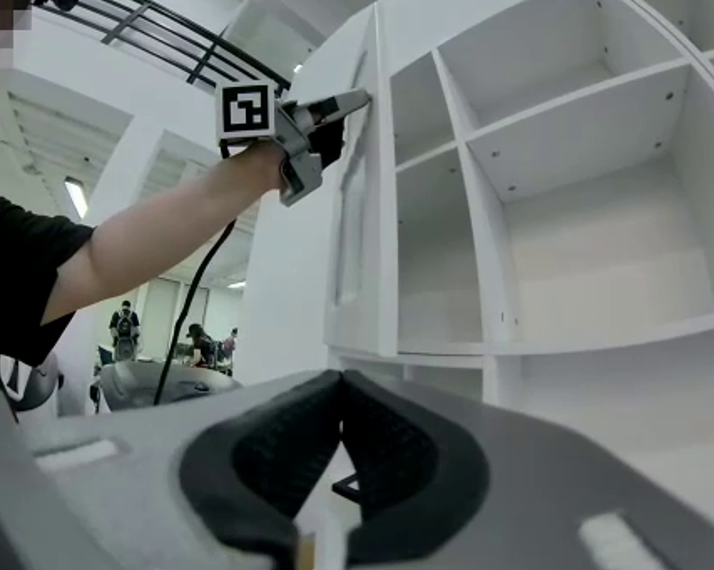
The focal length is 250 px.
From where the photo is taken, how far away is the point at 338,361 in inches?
18.45

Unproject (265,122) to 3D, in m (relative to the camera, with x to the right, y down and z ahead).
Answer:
(-0.098, -0.171, 0.223)

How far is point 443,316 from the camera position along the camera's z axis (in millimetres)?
580

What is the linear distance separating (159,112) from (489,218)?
1894 mm

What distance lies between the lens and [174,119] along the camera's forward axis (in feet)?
3.86

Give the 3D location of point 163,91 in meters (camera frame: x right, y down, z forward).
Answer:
(-1.288, -1.239, 1.092)

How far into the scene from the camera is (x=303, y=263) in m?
1.09

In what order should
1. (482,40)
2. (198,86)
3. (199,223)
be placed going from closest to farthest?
(199,223) < (482,40) < (198,86)

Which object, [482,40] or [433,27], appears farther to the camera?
[433,27]

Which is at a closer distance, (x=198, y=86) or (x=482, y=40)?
(x=482, y=40)

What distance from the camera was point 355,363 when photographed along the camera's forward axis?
1.606 ft

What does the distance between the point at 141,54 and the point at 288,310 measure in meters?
2.29

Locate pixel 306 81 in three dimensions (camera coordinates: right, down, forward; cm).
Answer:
(-40.8, -168.7, 166.1)

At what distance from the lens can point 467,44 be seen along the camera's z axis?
1.312 feet

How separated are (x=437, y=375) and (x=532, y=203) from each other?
0.44 meters

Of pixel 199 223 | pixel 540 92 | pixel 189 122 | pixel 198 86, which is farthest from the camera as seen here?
pixel 198 86

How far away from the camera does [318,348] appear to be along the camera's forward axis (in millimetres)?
911

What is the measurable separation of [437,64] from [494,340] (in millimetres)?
543

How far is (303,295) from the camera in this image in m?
1.04

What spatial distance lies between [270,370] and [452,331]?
0.87 metres

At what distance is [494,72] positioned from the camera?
0.46m

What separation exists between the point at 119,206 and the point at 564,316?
1.81 metres

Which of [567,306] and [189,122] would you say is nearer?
[567,306]
